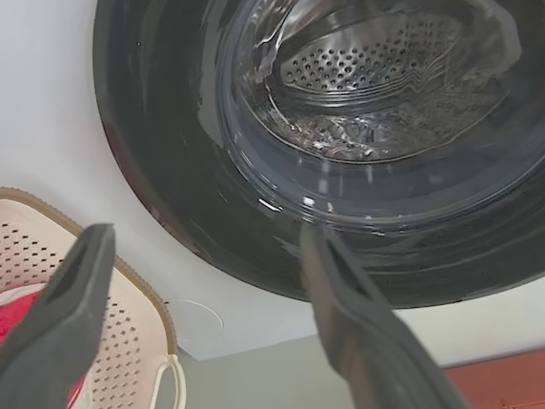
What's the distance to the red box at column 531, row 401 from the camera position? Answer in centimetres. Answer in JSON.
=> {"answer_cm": 144.3}
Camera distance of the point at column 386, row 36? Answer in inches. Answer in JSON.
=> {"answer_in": 15.8}
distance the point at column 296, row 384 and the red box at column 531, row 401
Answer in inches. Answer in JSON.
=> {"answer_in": 31.7}
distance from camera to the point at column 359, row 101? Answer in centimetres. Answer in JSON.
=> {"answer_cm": 45.0}
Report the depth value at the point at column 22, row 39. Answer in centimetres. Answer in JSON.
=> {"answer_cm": 36.9}
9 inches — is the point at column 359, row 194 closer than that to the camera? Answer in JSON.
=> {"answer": false}
